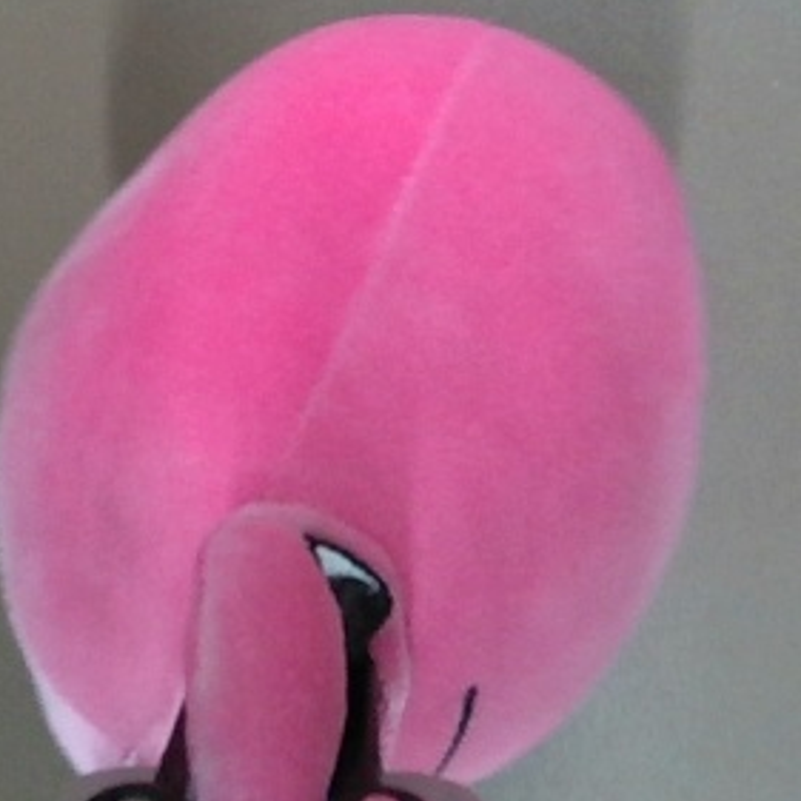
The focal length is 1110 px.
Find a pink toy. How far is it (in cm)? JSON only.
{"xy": [380, 320], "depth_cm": 16.7}
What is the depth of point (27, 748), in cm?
39.3
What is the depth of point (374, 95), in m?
0.184
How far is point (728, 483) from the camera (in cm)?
30.5
